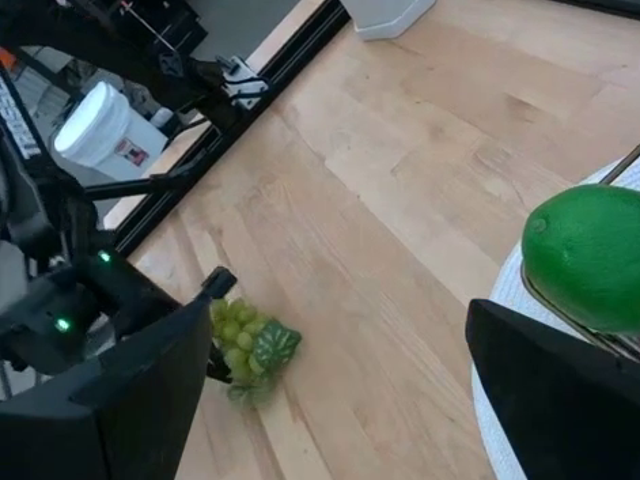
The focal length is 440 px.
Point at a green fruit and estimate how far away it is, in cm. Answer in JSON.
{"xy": [617, 265], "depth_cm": 18.7}
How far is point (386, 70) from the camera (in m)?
0.595
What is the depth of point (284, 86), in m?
0.726
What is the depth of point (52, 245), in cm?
40.8
